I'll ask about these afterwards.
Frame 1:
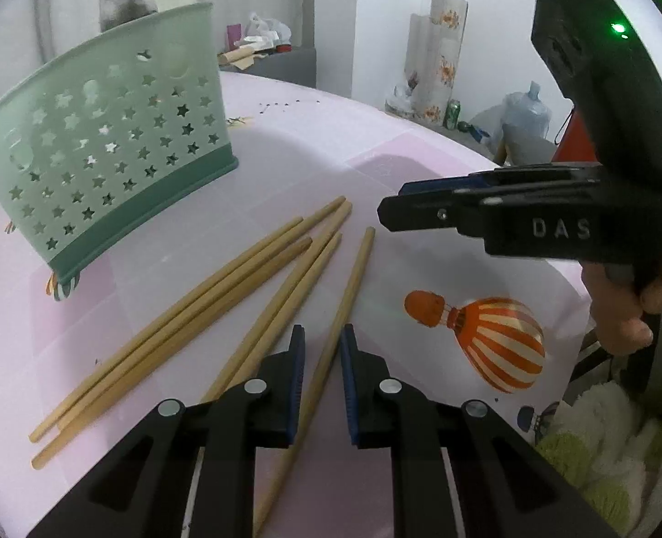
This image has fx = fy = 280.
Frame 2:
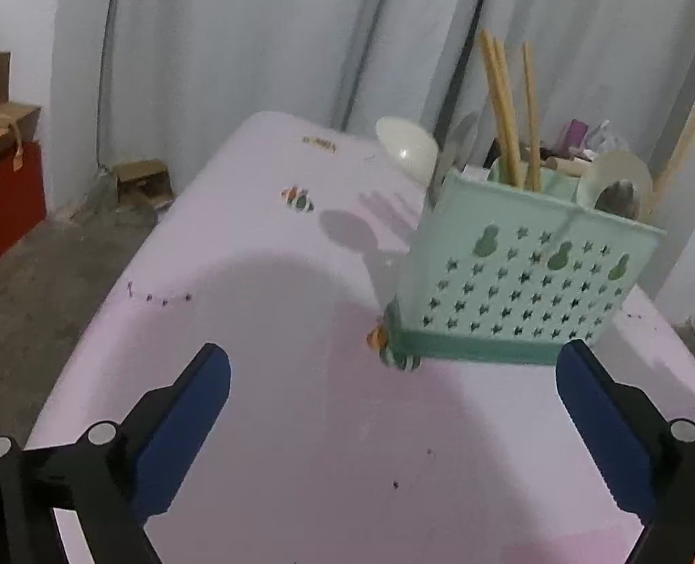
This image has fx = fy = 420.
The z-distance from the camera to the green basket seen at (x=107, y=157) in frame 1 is 12.6 cm.
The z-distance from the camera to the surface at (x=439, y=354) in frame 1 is 11.4 cm.
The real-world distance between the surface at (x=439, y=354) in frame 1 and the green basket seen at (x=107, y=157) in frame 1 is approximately 22.0 cm.
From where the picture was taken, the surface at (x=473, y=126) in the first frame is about 134.5 cm away.
